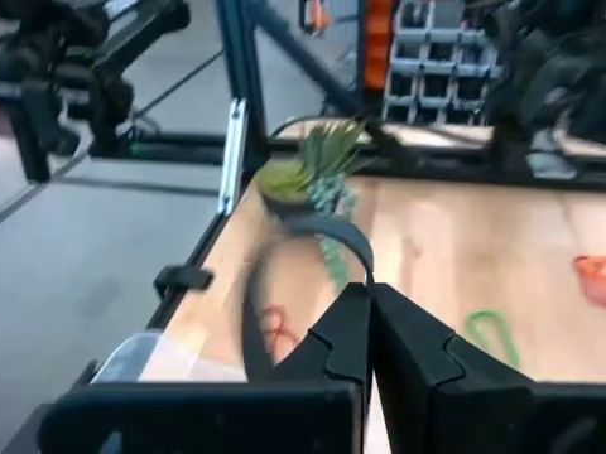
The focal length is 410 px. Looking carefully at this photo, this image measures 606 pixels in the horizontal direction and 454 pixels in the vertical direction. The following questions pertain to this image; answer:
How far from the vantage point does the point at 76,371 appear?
127.9cm

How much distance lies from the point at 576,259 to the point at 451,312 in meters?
0.17

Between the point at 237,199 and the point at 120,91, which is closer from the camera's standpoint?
the point at 237,199

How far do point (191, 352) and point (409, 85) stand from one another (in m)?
1.88

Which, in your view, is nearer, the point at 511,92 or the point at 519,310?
the point at 519,310

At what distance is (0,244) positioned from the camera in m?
1.79

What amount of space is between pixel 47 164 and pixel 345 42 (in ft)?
7.11

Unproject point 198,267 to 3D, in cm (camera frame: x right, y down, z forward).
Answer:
(-11.1, 4.4, 44.7)

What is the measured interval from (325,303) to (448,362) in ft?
1.14

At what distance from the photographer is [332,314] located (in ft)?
0.28

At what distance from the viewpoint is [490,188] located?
53.6 cm

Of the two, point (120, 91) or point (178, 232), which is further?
point (178, 232)

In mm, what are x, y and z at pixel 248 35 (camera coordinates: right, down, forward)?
(-65, -227, 489)

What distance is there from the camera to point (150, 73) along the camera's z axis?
3.23m

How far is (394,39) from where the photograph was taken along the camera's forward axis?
6.215 ft

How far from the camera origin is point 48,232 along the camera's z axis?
183.2 centimetres

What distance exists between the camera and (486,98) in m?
0.51

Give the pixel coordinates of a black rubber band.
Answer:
(347,240)
